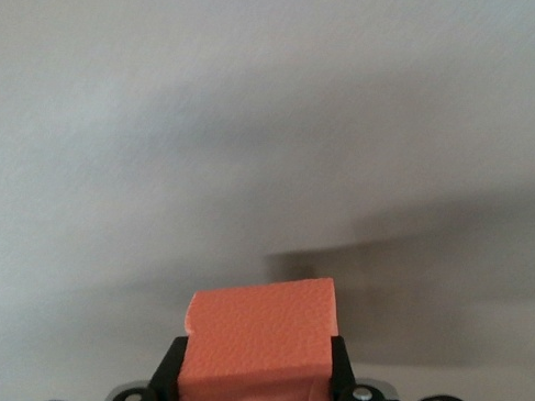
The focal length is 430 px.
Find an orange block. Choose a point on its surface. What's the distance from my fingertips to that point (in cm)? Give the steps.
Where the fingertips would meet: pixel (259, 356), depth ~ 16.4 cm
Orange block: pixel (254, 380), depth ~ 13.4 cm
Forward = object depth - fingertip depth = 13.4 - 16.4 = -3.0 cm
Right of the fingertips ~ 0.0 cm
Down from the fingertips ~ -0.3 cm
Total distance = sqrt(forward**2 + right**2 + down**2) = sqrt((-3.0)**2 + 0.0**2 + (-0.3)**2) = 3.0 cm
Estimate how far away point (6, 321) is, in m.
0.283
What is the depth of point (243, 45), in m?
0.179
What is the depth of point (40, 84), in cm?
21.4
